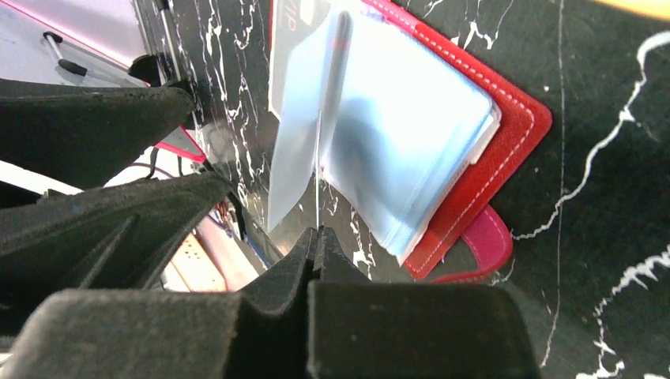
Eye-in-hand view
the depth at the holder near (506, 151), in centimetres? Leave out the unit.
11.1

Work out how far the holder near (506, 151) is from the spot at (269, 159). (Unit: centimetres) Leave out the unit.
21.6

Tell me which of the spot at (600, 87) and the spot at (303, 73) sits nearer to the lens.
spot at (600, 87)

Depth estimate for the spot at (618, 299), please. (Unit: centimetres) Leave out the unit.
10.3

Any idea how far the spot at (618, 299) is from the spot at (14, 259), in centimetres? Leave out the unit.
19.1

